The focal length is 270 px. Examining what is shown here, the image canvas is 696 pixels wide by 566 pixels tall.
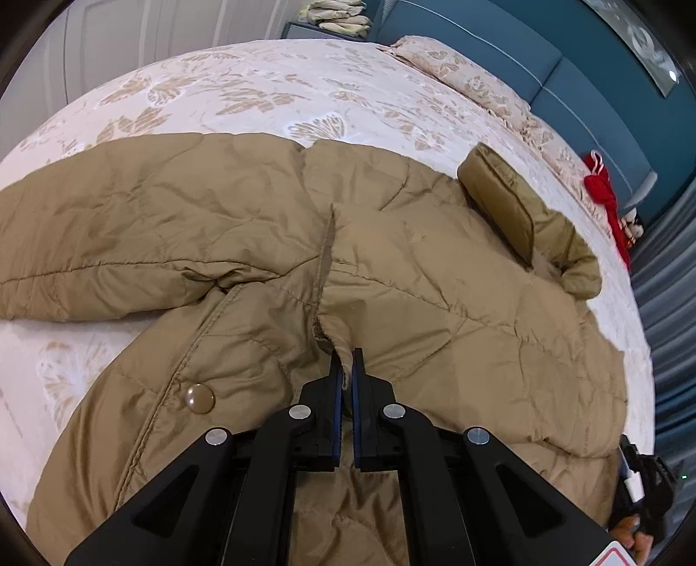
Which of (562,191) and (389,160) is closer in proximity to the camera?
(389,160)

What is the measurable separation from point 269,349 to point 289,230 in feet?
0.24

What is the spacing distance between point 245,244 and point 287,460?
110mm

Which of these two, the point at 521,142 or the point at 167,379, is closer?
the point at 167,379

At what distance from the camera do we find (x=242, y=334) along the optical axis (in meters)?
0.11

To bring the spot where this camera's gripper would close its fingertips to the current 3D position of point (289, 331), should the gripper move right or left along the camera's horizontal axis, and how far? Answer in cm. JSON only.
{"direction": "left", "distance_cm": 2.8}

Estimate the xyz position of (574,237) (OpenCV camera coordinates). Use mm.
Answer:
(295, -71, 259)

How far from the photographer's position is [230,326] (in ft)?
0.36

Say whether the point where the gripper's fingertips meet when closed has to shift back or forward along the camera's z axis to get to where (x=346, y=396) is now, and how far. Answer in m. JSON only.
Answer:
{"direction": "back", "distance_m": 0.039}

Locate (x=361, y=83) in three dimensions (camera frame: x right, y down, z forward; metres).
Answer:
(0.022, -0.406, 0.413)

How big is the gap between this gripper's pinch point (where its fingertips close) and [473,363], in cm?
7.8

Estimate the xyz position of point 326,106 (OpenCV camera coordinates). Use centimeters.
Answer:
(-3.3, -25.0, 30.1)

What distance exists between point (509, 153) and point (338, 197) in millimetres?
670

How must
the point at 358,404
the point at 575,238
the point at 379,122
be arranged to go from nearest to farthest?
the point at 358,404
the point at 575,238
the point at 379,122

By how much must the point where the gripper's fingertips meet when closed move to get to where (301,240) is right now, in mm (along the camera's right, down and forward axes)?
(-28, -65, 25)

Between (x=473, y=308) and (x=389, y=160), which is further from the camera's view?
(x=389, y=160)

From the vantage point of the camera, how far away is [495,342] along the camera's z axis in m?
0.17

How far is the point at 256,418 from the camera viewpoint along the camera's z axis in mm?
99

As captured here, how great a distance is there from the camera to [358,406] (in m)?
0.08

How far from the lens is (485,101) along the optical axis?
2.631 ft

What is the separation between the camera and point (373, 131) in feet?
1.00

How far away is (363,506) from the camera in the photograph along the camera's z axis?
92 millimetres

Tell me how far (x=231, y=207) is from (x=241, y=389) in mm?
106

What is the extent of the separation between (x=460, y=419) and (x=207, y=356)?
12.8 cm

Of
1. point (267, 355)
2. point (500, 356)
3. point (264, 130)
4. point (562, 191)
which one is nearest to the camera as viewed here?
point (267, 355)

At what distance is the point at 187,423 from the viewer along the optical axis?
8.5 centimetres

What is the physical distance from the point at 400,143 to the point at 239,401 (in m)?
0.34
